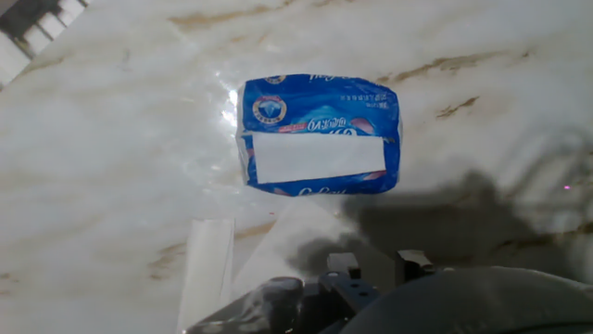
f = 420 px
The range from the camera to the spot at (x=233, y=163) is 41.2 centimetres.
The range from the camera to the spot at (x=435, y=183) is 42.0 centimetres.
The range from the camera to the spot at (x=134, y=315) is 41.1 centimetres.
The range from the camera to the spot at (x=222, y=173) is 41.1 centimetres.
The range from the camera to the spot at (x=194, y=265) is 41.2 centimetres.
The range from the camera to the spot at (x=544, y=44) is 42.0 centimetres.
